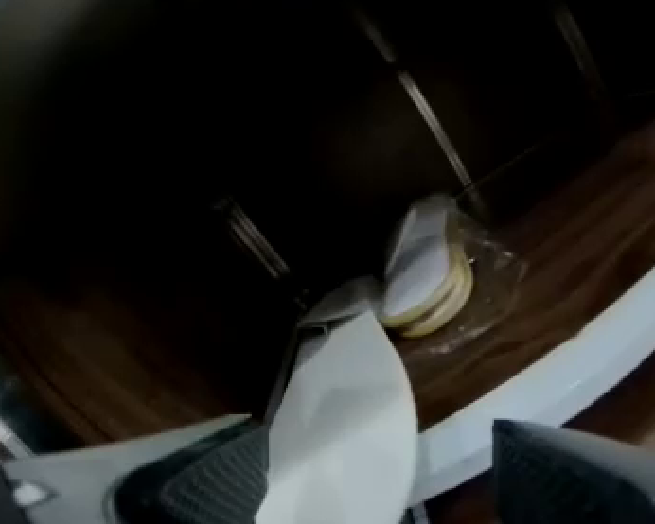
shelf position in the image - (601, 252)
